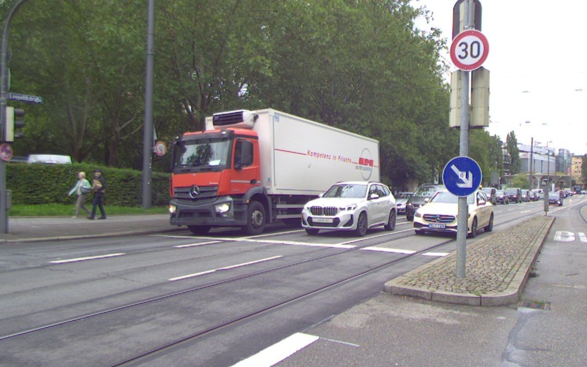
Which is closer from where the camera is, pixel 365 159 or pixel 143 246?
pixel 143 246

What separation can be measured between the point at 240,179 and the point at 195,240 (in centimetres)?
326

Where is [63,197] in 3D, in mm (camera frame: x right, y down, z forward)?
(-9873, 584, 22505)

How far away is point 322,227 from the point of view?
14817mm

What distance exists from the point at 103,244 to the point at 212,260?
10.7 feet

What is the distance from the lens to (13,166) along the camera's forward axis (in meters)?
22.0

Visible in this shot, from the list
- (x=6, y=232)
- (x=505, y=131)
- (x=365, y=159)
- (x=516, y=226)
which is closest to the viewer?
(x=505, y=131)

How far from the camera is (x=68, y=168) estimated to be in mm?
22506

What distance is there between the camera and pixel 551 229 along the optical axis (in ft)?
52.2

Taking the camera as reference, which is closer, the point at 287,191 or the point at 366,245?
the point at 366,245

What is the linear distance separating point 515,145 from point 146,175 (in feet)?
60.0

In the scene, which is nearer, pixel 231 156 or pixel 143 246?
pixel 143 246

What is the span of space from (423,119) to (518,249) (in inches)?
1948

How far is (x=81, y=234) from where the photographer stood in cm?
1294

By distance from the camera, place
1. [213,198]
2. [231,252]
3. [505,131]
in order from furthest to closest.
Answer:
[213,198] → [231,252] → [505,131]

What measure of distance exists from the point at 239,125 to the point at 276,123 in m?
1.69

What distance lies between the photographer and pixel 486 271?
23.9ft

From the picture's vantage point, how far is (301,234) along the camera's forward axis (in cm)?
1353

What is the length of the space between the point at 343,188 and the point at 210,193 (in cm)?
469

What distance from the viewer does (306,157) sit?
1765 centimetres

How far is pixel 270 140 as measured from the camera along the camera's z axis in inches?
618

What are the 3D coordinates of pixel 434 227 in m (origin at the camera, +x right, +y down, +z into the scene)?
(4.54, 1.37, 15.60)

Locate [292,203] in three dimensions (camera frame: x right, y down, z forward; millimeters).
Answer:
(-1, 703, 18429)
